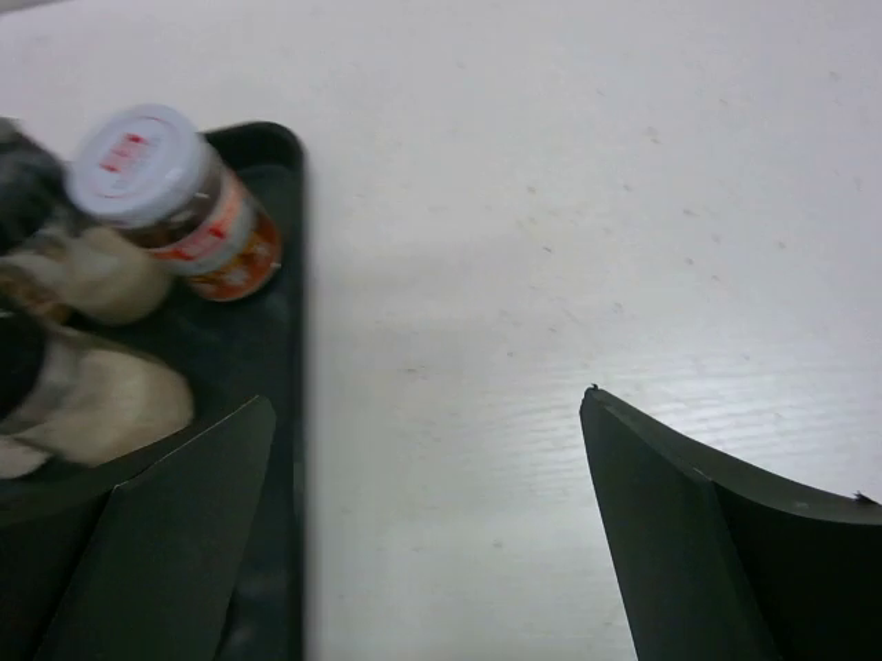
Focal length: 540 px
* **the black rectangular tray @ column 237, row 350 lateral position vs fingertips (centimeters):** left by 11
* **forward fingertip travel left to the black rectangular tray (centimeters):** 11
